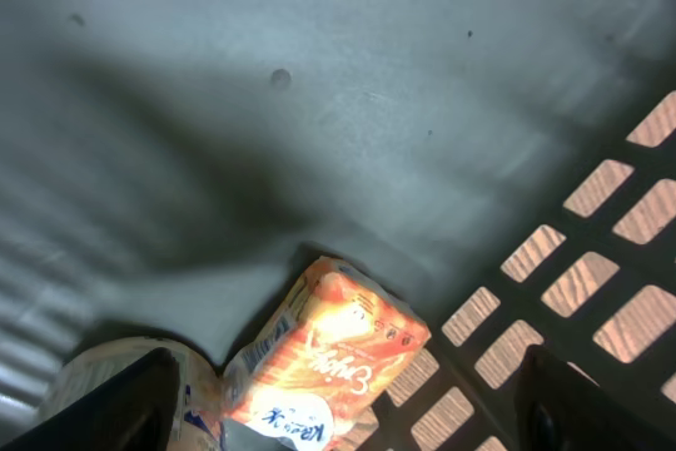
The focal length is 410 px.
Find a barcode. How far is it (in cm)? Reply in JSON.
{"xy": [259, 350], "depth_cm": 16.3}
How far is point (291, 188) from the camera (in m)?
0.156
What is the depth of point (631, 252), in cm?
14.1
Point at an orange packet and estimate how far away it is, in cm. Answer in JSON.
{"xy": [342, 337], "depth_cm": 15.4}
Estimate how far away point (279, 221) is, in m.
0.159
